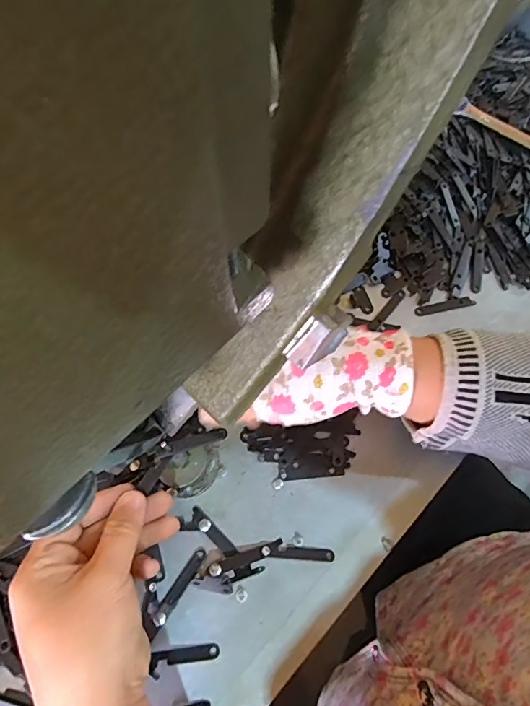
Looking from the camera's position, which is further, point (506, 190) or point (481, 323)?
point (506, 190)

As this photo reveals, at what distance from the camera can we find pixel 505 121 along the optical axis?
458 mm

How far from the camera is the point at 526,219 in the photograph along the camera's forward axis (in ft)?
1.357

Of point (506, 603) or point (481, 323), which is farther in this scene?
point (481, 323)

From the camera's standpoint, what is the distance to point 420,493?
328 mm

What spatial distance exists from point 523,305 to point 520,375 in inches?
6.19

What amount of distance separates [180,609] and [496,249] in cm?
39.7

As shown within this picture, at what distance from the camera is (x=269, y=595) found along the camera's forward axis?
30.9 centimetres

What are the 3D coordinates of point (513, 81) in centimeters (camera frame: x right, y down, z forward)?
(26.6, -29.0, 47.7)

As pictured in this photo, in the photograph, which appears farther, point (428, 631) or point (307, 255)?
point (428, 631)

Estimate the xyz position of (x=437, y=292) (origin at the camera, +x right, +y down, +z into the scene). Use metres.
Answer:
(0.153, -0.054, 0.395)

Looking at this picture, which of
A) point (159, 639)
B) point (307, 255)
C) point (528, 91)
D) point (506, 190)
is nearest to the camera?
point (307, 255)

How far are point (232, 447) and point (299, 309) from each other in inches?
8.60

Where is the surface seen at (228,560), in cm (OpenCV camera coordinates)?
(-2.5, 14.5, 31.0)

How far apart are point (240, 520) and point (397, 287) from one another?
0.238 m

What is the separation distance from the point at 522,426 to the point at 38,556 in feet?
0.946

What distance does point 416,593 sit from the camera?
0.403 meters

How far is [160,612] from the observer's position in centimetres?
30.2

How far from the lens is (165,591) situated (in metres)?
0.308

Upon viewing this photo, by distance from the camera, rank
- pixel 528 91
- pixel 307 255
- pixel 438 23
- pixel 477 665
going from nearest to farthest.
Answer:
pixel 438 23 < pixel 307 255 < pixel 477 665 < pixel 528 91

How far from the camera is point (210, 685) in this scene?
28.9 cm

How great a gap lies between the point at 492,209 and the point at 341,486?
297mm

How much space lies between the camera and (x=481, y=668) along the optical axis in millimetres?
243
